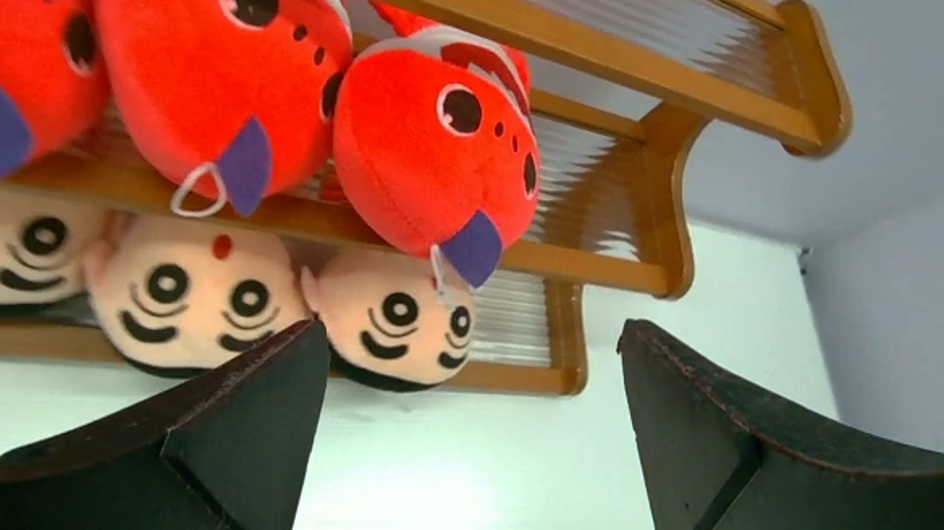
If a perception system reported the purple fin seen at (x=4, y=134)'s side relative to the gripper in the camera view without error, which side would it report, left or right?
Answer:
Left.
If the gripper moved left, as seen from its wrist camera, would that carry it toward the purple fin?
Answer:
Yes.
If the red fish toy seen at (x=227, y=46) slid straight toward the gripper, which way would it move across this image, right or left?
Answer:
Right.
Would the red fish toy be on the right or left hand side of a person looking over the camera's shoulder?
Answer:
Left.
If paint floods the photo upward from the bottom, does the purple fin stay clear of it longer than the red fish toy?
Answer:
No.
